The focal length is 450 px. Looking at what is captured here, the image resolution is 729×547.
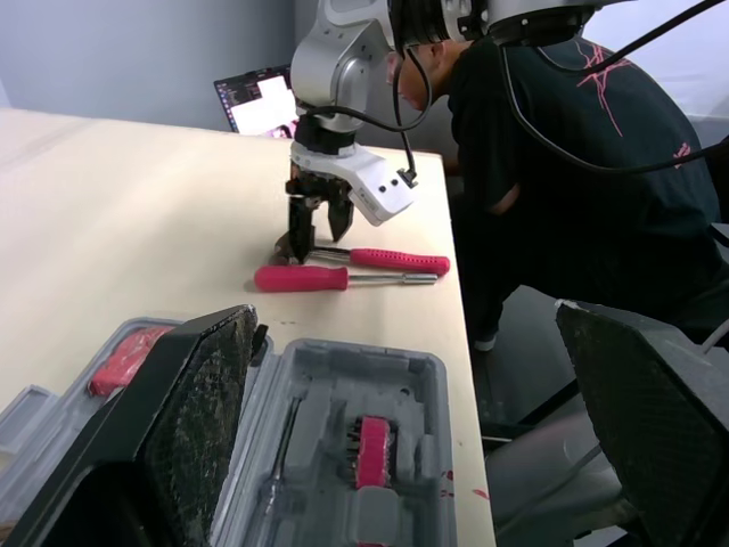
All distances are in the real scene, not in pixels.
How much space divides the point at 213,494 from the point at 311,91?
322 millimetres

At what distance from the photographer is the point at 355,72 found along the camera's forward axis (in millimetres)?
338

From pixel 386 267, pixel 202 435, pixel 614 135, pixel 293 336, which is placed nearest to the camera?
pixel 202 435

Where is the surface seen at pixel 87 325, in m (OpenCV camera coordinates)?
(-0.225, 0.041, 0.356)

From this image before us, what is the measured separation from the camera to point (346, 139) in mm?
375

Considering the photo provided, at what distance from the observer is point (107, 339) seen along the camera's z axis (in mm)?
325

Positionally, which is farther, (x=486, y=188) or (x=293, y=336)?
(x=486, y=188)

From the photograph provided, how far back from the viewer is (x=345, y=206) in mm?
435

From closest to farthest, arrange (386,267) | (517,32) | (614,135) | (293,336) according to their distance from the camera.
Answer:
(517,32) → (293,336) → (386,267) → (614,135)

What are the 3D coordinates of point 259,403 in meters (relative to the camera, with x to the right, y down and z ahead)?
(-0.069, 0.082, 0.285)

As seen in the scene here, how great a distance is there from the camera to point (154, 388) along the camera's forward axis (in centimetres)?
6.4

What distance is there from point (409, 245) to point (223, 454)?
1.382ft

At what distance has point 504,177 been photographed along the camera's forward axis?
849 millimetres

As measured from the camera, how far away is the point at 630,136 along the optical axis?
76.1 centimetres

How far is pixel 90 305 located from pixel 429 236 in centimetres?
34.1

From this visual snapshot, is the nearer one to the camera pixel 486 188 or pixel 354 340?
pixel 354 340

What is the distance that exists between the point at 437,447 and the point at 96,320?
0.286 m

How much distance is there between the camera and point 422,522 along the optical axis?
0.243 meters

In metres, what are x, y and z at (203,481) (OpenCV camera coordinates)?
(-0.026, 0.033, 0.072)

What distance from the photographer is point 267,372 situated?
1.009ft

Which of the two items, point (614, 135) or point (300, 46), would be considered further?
point (614, 135)

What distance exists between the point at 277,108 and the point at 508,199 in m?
0.595

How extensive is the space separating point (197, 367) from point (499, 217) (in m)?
0.923
